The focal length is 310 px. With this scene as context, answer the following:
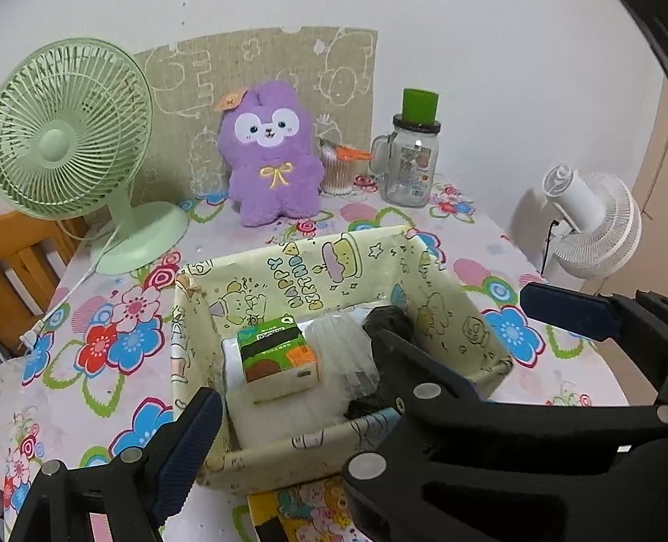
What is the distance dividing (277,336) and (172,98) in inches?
16.77

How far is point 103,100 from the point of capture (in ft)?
0.687

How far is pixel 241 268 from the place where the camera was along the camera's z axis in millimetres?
234

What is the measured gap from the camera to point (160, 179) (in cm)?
47.9

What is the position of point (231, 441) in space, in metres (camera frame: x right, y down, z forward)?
(-0.074, 0.121, 0.192)

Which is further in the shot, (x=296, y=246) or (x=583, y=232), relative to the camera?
(x=583, y=232)

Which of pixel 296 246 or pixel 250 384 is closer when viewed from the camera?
pixel 250 384

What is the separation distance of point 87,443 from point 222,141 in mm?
417

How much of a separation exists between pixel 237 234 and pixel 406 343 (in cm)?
37.2

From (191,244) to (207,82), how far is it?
264 mm

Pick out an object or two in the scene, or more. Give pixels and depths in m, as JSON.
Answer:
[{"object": "cartoon-print tissue pack", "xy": [303, 522], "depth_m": 0.150}]

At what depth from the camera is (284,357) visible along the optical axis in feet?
0.715

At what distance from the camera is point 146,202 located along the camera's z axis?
496 millimetres

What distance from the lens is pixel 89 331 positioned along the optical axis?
11.26 inches

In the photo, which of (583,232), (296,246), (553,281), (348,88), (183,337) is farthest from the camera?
(553,281)

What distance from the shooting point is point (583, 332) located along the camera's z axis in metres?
0.107

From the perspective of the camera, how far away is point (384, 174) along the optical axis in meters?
0.475

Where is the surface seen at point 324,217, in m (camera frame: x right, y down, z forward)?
(-0.014, -0.079, 0.457)
